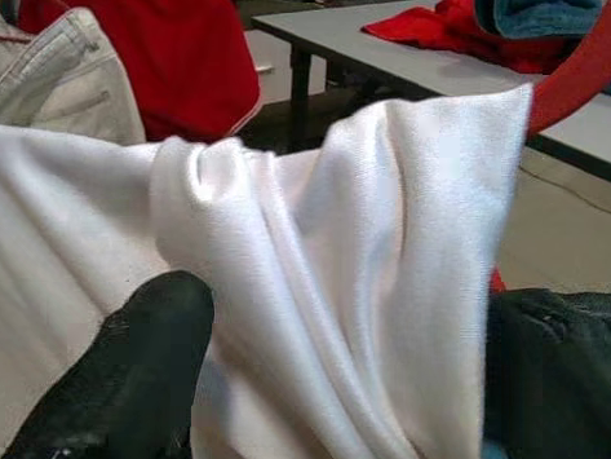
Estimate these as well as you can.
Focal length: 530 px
The distance from the camera to the spot at (118, 269) comes out to 0.128 meters.
From the viewpoint of this photo, the spot at (388, 201) is 0.097 meters away.
Of the spot at (158, 327) and the spot at (78, 294), the more distant from the viewpoint is the spot at (78, 294).
Relative to the camera, the spot at (122, 402) sits at a depth of 0.062 meters.
Relative to the camera, the spot at (32, 176) sits at a depth of 0.134 meters.
The range from the camera to the spot at (13, 199) is 0.136 meters.
